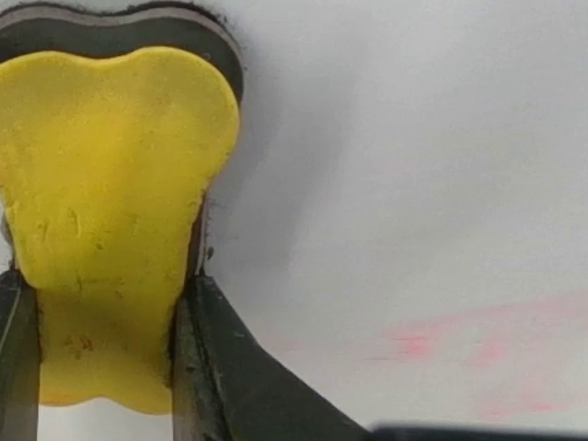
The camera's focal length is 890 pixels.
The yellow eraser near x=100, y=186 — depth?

~11.7 centimetres

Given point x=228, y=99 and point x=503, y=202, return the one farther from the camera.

Point x=503, y=202

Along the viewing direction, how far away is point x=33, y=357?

~12.4 centimetres

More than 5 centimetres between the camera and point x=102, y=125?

Yes

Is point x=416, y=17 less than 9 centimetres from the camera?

No

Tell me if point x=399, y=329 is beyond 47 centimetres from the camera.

No

